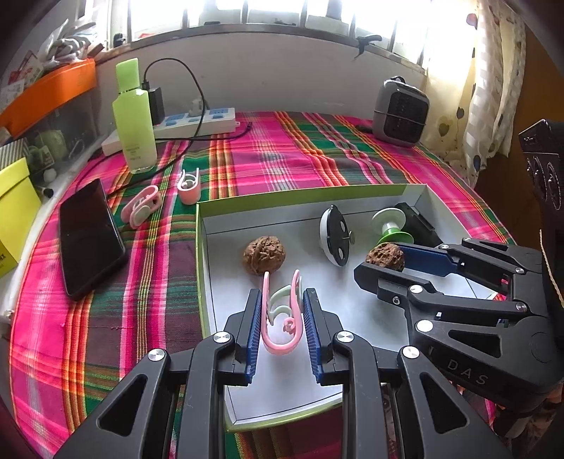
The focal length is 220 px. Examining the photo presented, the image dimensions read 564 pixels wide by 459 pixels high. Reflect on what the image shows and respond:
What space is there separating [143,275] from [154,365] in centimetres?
10.9

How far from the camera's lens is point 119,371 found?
0.094 meters

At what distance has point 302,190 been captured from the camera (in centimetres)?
16.8

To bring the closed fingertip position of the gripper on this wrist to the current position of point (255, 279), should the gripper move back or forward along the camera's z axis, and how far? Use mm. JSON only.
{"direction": "forward", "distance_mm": 21}

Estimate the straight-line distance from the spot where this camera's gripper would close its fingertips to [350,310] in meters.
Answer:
0.052

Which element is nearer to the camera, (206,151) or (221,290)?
(221,290)

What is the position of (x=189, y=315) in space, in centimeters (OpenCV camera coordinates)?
(-6.2, 5.0, 13.0)

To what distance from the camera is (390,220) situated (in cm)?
17.4

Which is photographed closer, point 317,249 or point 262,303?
point 262,303

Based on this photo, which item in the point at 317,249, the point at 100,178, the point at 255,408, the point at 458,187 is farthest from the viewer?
the point at 458,187

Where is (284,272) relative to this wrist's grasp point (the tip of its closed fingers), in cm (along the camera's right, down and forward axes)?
(0.2, -1.1, 2.7)

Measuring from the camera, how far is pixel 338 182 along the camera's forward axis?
0.243 metres

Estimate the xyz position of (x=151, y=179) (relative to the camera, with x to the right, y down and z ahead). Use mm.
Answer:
(-162, -74, 226)

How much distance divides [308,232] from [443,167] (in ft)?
1.276

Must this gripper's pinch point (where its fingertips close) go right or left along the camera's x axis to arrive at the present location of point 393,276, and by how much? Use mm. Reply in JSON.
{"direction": "right", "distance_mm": 64}

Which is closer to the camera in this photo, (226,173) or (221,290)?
(221,290)

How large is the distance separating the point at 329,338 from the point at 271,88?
54.5cm

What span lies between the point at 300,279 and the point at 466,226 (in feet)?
0.869

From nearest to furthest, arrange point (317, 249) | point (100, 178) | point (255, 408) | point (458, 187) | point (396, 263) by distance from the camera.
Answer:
1. point (255, 408)
2. point (396, 263)
3. point (317, 249)
4. point (100, 178)
5. point (458, 187)

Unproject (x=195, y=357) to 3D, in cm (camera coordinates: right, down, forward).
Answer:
(-3.1, 4.2, 6.6)

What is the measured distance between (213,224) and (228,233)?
16 millimetres

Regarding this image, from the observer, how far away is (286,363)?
11.5 centimetres

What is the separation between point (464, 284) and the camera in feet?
0.521

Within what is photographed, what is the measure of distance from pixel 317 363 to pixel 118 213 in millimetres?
230

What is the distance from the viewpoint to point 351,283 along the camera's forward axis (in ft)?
0.510

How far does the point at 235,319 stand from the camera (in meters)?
0.093

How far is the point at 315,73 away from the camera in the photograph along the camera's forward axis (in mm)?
425
